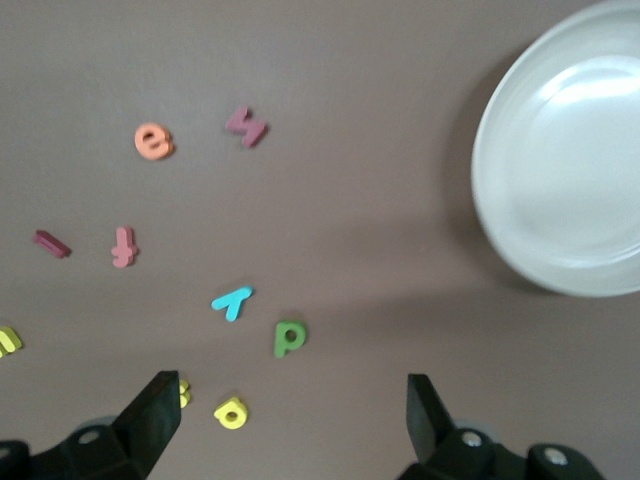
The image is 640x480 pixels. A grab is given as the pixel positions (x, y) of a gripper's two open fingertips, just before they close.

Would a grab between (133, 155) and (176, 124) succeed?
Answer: Yes

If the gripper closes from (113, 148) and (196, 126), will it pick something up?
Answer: Yes

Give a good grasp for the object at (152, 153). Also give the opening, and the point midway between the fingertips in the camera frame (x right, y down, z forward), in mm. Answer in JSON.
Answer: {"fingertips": [[155, 110], [155, 172]], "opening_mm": 47, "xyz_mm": [-130, -78, 300]}

